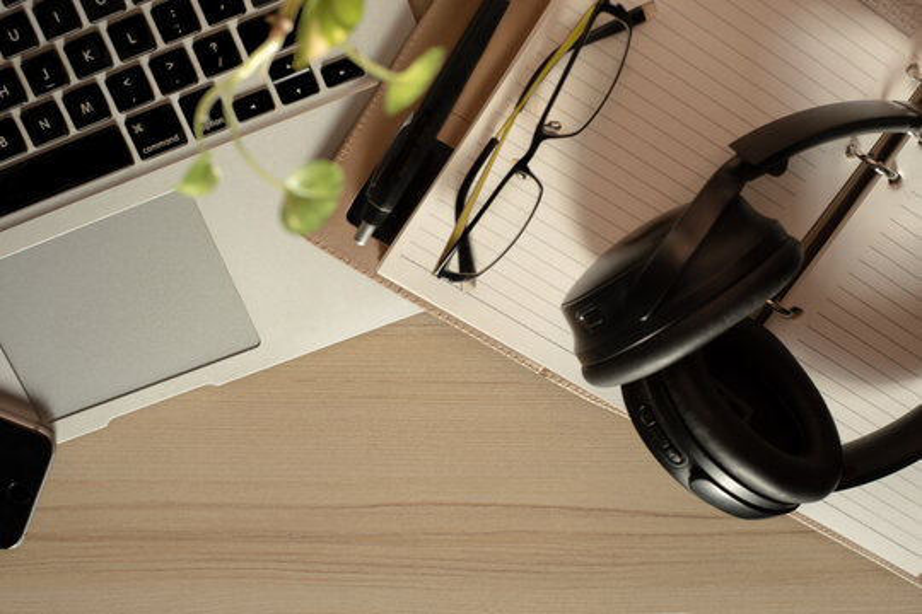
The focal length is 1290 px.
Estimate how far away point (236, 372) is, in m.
0.608
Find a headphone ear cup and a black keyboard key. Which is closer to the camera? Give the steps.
Headphone ear cup: pixel (687, 306), depth: about 48.6 cm
Black keyboard key: pixel (156, 130), depth: about 54.0 cm
Compare the depths: 48.6 < 54.0
Closer to the camera: headphone ear cup
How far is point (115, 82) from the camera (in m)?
0.533
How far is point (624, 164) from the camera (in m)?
0.584
